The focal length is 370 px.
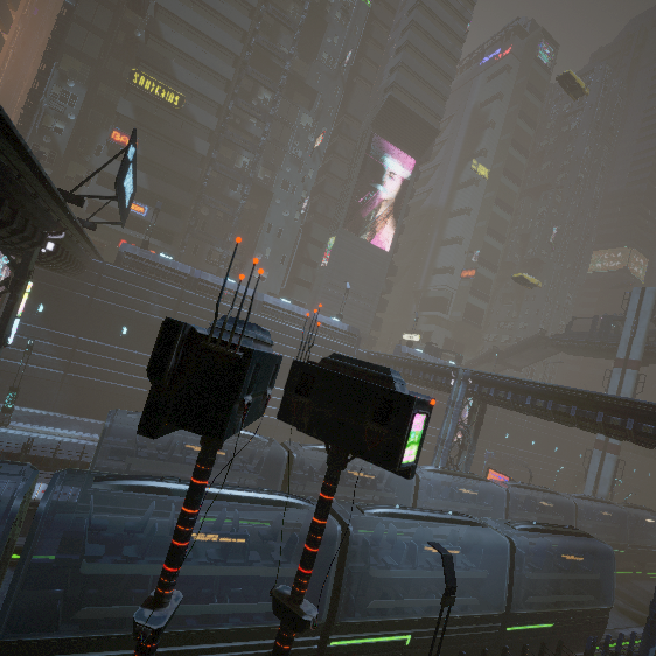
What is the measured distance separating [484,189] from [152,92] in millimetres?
60454

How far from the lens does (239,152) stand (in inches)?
1779

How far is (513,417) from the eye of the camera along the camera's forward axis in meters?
51.4

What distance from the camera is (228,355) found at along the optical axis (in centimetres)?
476

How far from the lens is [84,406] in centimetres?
2842

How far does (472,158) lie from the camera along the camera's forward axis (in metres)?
76.0

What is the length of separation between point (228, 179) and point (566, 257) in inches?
2831

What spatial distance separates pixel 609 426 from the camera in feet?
64.9

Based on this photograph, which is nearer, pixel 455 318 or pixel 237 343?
pixel 237 343

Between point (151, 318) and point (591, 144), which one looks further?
point (591, 144)

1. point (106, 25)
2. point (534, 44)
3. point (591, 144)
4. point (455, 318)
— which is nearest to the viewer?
point (106, 25)

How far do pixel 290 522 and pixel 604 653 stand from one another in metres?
15.5

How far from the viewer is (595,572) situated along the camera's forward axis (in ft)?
63.0

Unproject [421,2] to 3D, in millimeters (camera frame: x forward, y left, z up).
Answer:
(51060, -12454, 43312)

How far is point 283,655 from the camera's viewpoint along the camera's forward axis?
257 inches

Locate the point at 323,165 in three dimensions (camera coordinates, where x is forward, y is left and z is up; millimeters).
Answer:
(54163, 667, 23340)

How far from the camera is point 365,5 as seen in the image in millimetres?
52132

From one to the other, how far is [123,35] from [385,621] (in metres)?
53.8

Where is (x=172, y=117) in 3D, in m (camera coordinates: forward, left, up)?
(39.21, 16.40, 22.06)

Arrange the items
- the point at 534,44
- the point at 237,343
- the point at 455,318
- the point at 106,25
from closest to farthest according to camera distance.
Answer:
the point at 237,343 < the point at 106,25 < the point at 455,318 < the point at 534,44

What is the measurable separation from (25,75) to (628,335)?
96.5 meters

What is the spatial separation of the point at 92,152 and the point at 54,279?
62.0 feet

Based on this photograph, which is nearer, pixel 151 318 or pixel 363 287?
pixel 151 318
